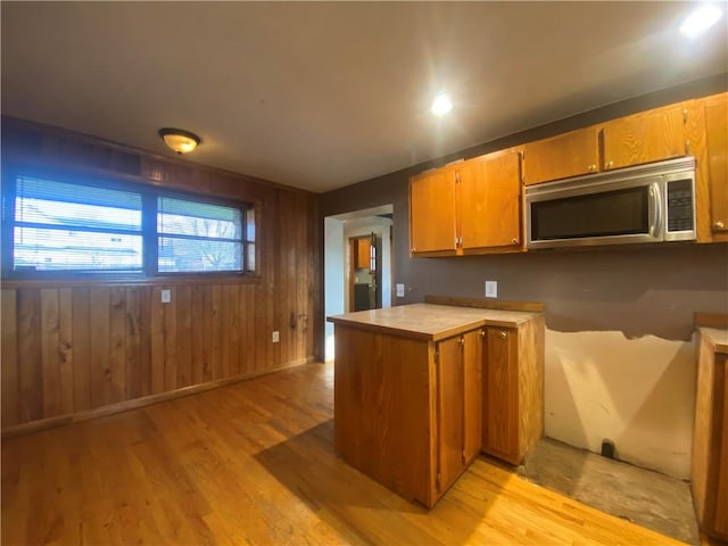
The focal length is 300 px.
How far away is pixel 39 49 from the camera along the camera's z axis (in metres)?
1.47

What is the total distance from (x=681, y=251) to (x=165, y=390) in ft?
13.4

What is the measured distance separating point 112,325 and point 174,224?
106cm

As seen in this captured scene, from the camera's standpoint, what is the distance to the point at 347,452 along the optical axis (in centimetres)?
191

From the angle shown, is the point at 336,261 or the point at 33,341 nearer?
the point at 33,341

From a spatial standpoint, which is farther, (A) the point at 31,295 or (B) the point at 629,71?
(A) the point at 31,295

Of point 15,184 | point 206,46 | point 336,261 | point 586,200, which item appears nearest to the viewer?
point 206,46

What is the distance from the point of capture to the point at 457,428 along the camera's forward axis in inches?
67.6

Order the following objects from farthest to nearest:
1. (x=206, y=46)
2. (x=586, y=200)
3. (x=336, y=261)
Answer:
(x=336, y=261)
(x=586, y=200)
(x=206, y=46)

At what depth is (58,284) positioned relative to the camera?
234 cm

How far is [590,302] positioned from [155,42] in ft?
9.45

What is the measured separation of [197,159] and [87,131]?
0.79 meters

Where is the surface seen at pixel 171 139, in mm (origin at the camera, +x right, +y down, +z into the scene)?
(-1472, -1020, 2309)

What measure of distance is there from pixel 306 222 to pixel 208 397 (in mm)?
2313

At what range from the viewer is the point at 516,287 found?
235cm

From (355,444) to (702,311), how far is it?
83.4 inches

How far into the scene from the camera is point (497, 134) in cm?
237

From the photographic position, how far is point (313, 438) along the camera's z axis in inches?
87.0

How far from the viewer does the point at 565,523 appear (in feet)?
4.79

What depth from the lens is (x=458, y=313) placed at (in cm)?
222

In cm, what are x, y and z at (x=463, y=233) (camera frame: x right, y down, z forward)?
(76, -30, 231)

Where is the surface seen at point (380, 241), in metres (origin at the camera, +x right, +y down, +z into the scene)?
(0.28, -0.54, 5.20)

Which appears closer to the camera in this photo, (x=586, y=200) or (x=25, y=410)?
(x=586, y=200)
